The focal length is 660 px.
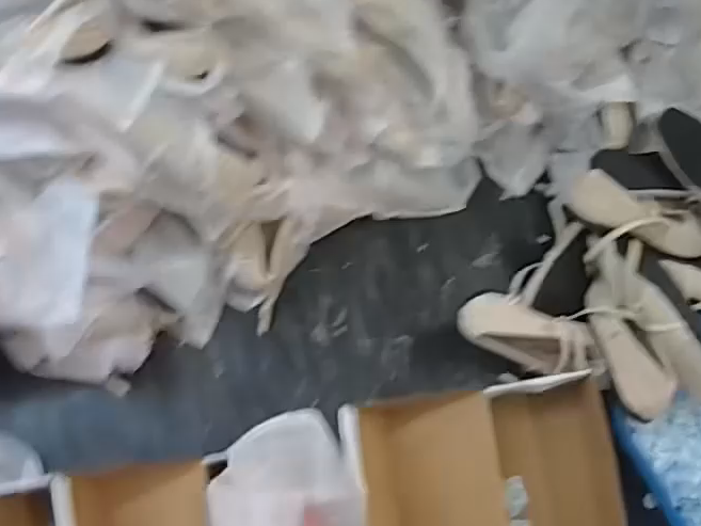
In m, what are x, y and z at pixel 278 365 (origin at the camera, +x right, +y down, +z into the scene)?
(-0.083, 0.118, 0.750)

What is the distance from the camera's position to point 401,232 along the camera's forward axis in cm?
81.7

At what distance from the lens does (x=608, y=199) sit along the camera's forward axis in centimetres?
70.2

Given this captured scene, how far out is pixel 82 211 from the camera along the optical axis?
2.030 ft

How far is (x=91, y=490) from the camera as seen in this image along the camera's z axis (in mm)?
647

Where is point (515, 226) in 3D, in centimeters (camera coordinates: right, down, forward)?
(21.2, -4.8, 82.4)

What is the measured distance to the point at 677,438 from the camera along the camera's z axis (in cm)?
67.2

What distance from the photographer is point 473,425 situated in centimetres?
65.0

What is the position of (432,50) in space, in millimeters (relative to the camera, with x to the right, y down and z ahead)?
(96, -246, 729)

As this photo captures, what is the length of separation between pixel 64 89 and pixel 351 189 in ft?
1.205

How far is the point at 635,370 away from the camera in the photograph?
0.627 meters

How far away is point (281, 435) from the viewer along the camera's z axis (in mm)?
561

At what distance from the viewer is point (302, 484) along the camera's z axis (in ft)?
1.849
